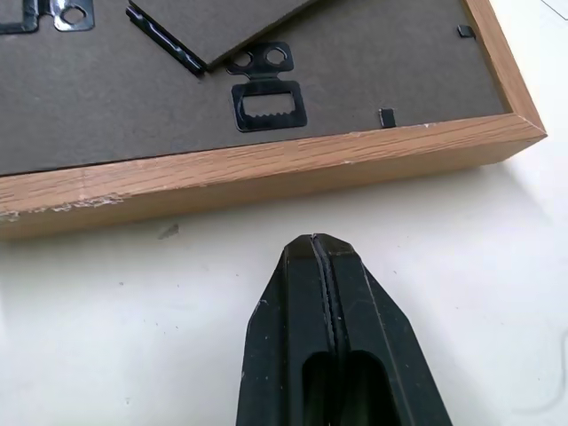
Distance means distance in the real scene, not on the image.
- how far away is the point at <345, 225> from the point at <359, 135>
- approx 30 millimeters
- Please report the distance between the lens and the point at <419, 23>.
- It's roughly 132 millimeters from the lens.
- From the camera, how far is the point at <177, 358>?
- I'd say 93 millimeters.
- distance camera the point at <345, 225>
- The point at <345, 225> sits about 119 millimeters away.
- Tell me how far into the scene the point at <346, 294> sits, measured from the camera.
- About 67 millimeters from the camera.
- Compute the depth of the point at <123, 83> in camera coordinates.
- Estimated at 100 millimeters.
- What's the z-distance of the point at <359, 135> from the camera?
- Looks like 109 millimeters.
